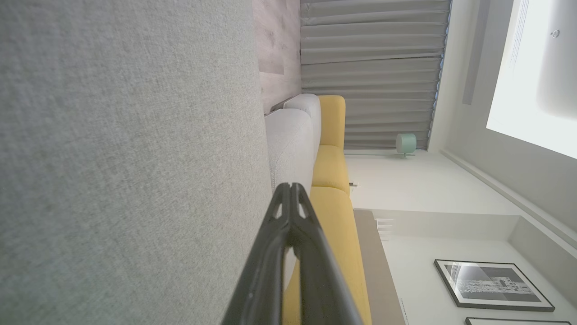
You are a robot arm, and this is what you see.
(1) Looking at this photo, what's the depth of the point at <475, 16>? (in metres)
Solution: About 2.760 m
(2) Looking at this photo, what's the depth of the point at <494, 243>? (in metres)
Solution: About 1.876 m
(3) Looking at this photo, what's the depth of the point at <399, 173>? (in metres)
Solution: About 2.751 m
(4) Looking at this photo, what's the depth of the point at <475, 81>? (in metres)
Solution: About 2.790 m
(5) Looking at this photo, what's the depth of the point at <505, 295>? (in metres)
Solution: About 1.396 m
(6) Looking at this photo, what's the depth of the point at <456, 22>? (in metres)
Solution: About 2.841 m
